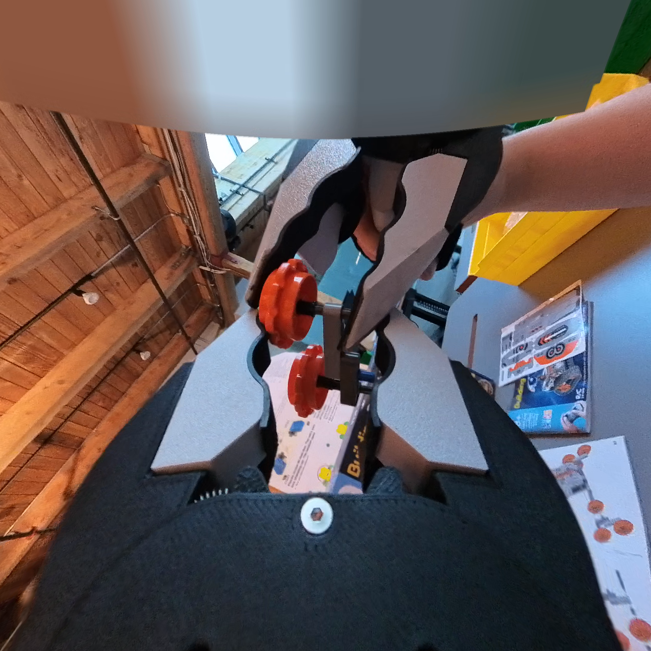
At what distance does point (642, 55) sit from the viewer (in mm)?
460

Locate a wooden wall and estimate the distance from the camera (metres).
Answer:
(88, 246), 2.499 metres

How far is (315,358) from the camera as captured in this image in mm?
123

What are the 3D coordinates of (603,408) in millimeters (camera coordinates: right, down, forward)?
(307, 92, 301)

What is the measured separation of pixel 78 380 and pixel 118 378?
0.972m

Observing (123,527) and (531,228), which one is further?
(531,228)

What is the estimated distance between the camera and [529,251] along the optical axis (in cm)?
49.1

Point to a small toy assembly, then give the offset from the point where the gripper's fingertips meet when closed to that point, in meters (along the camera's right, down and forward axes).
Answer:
(331,345), offset (0.003, 0.023, -0.035)

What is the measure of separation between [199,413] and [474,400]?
77mm

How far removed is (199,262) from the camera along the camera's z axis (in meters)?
3.717

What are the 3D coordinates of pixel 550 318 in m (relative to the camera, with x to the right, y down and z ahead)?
(0.360, -0.011, 0.437)

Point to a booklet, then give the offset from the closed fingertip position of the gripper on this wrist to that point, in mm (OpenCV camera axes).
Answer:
(549,370), offset (324, 79, 241)

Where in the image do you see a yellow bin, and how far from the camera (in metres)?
(528, 246), 0.487 metres

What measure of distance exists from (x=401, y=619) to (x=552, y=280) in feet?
1.940

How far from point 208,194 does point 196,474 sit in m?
3.388

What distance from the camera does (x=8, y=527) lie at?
292.2 centimetres

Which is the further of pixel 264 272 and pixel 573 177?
pixel 573 177

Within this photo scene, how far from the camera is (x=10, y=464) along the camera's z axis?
267.4 centimetres

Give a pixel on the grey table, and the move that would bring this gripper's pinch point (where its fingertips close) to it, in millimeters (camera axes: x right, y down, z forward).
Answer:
(627, 317), offset (353, 5, 167)

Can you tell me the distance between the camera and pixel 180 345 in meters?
4.301

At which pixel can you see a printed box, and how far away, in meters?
[317, 451], 0.527 meters

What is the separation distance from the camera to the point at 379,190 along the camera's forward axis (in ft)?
0.526
